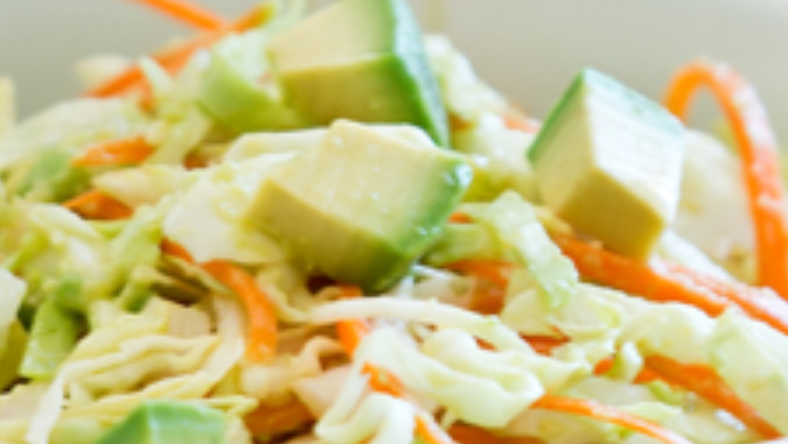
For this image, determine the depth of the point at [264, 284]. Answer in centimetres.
41.2
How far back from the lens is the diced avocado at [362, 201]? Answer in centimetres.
40.7
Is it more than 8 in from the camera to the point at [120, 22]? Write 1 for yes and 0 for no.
1
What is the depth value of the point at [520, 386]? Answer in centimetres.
39.1
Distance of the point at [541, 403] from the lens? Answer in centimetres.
39.2
